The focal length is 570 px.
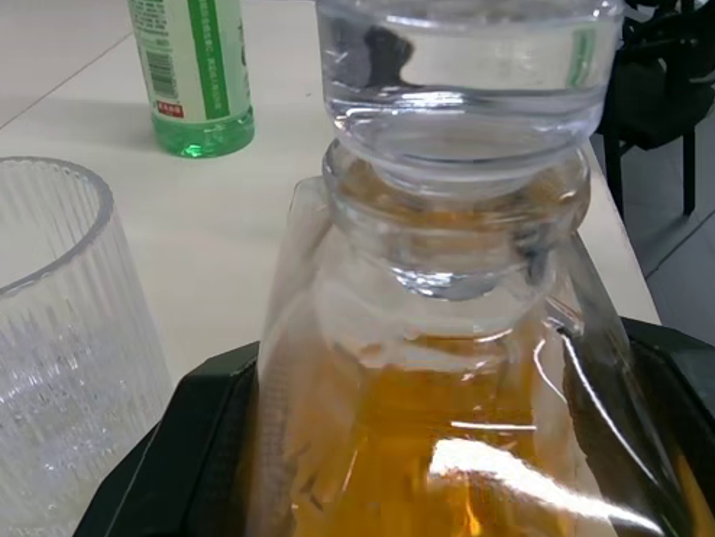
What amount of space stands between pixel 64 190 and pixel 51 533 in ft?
0.34

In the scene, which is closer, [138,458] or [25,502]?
[138,458]

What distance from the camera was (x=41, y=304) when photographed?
0.13 metres

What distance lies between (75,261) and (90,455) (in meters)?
0.06

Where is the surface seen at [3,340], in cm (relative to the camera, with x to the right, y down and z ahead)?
(-7.9, 1.6, 13.0)

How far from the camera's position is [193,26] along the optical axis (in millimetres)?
321

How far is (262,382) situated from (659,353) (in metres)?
0.05

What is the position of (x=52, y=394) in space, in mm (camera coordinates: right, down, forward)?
(-75, 31, 142)

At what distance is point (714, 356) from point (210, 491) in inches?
2.52

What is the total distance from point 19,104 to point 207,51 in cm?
19.0

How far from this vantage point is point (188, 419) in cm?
6.8

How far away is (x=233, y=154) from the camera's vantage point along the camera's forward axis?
1.238 ft

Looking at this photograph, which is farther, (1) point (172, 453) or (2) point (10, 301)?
(2) point (10, 301)

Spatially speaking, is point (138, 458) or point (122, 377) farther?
point (122, 377)

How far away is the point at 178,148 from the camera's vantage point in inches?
14.57

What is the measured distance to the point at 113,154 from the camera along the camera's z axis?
37.8 cm

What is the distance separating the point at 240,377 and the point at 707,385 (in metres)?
0.06

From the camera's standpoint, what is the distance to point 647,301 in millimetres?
249

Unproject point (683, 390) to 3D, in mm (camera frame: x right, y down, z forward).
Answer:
(39, 15, 67)

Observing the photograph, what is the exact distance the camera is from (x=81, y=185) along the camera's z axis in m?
0.17

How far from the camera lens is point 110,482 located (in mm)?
63
